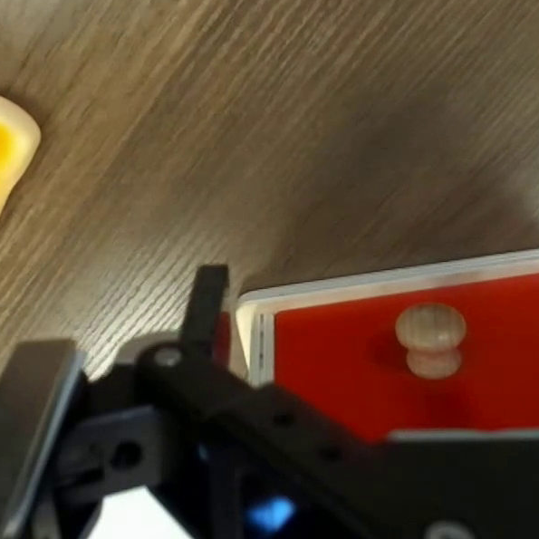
**In a right-to-left scan of the image, is the round wooden knob met after or before the midpoint?**
before

**Moving the round wooden knob away from the photo's centre by pushing: which side is the pusher on, left or right?**
left

